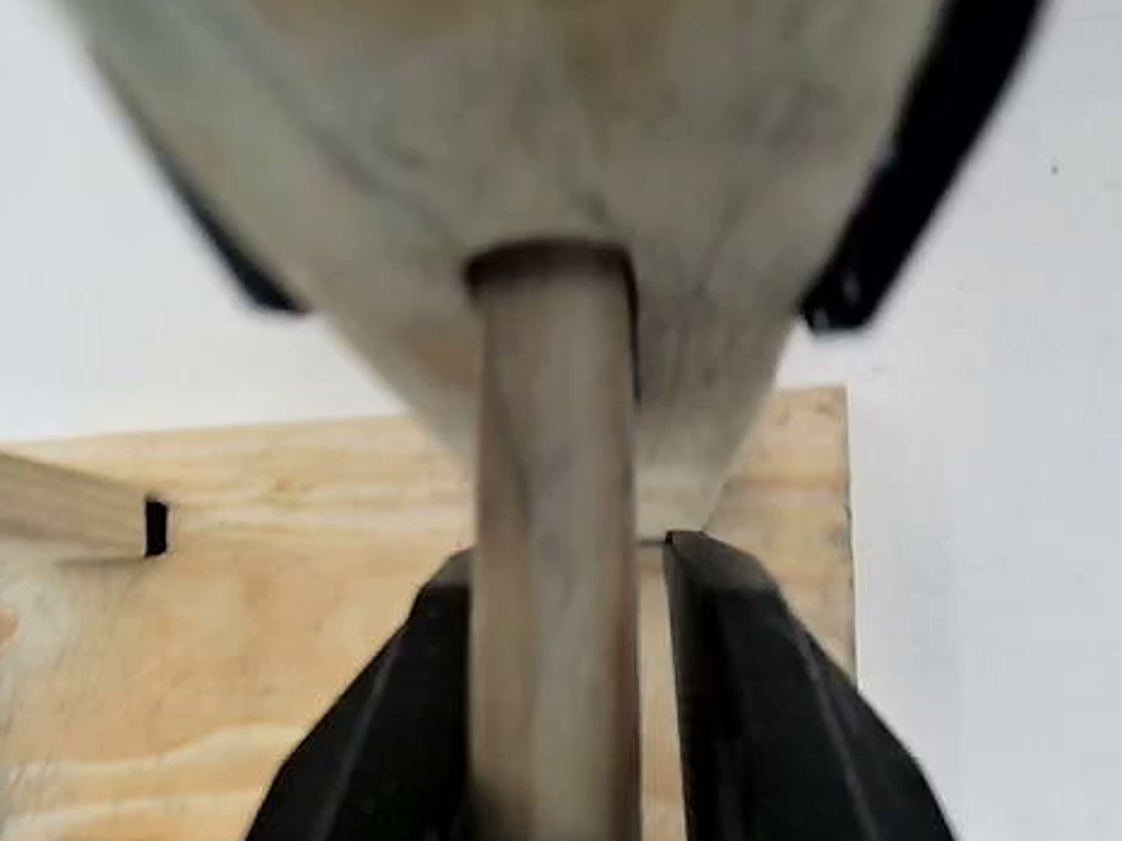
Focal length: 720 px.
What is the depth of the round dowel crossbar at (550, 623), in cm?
5.7
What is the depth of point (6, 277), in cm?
22.2
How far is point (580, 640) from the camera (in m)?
0.057
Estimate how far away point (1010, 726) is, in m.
0.167
